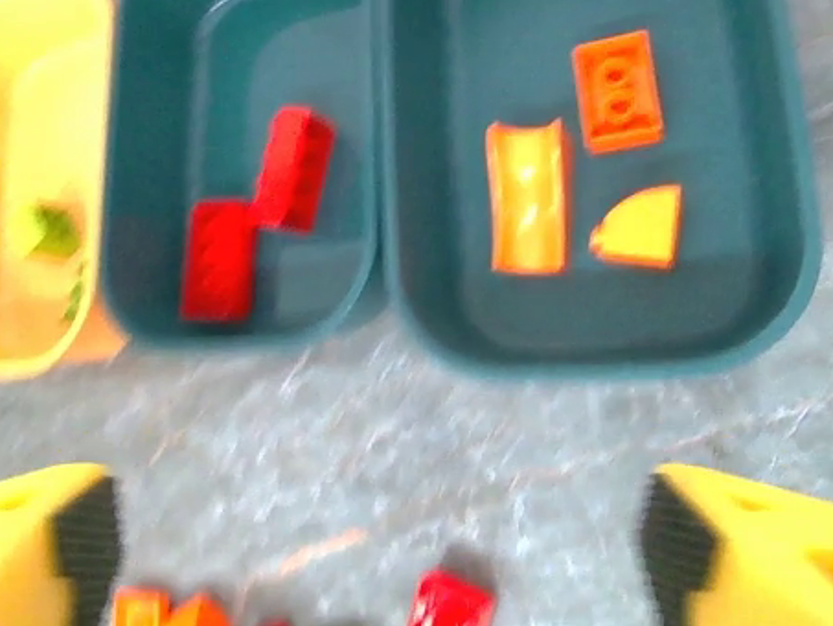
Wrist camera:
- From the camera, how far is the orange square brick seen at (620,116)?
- 0.322 m.
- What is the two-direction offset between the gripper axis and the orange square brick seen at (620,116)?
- Right 0.109 m and down 0.024 m.
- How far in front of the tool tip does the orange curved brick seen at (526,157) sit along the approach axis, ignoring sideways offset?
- 0.241 m.
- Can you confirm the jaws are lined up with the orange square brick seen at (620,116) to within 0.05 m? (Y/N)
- N.
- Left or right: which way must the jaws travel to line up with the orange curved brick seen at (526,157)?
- Right.
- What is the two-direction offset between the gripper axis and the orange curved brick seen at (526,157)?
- Right 0.068 m and down 0.043 m.
